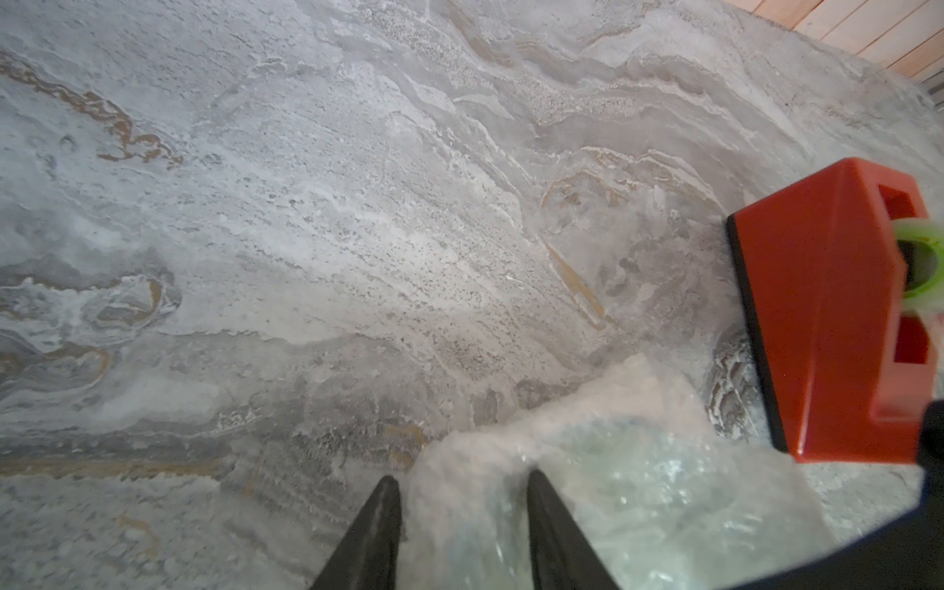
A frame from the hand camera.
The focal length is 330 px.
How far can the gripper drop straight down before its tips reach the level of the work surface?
~0.046 meters.

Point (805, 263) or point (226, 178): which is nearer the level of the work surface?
Point (226, 178).

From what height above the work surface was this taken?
~0.146 meters.

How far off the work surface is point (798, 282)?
~0.030 meters.

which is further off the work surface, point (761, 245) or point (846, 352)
Point (846, 352).

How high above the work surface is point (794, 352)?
~0.021 meters.

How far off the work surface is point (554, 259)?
~0.000 meters.

